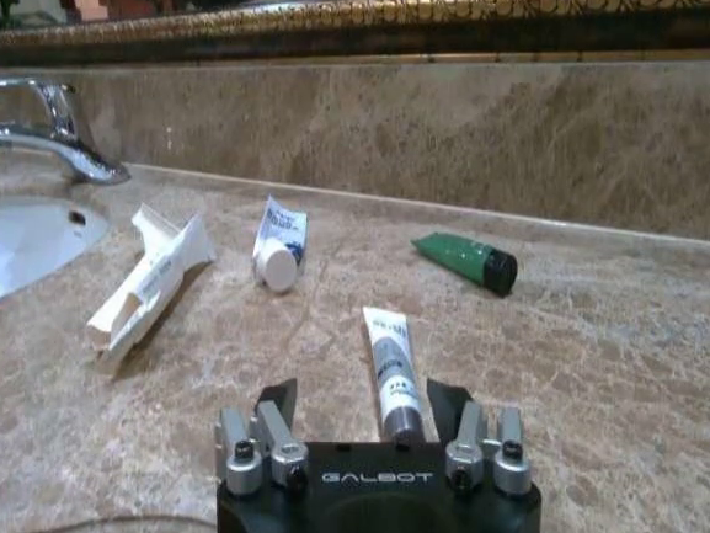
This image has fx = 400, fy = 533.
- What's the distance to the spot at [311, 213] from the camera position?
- Looks like 488 millimeters.
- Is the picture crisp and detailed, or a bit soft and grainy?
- A bit soft and grainy
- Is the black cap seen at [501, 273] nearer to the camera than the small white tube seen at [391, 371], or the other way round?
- The small white tube is the nearer one.
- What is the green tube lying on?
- The brown marble-look countertop
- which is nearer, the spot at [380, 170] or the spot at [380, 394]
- The nearer one is the spot at [380, 394].
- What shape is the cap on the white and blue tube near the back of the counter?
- Round
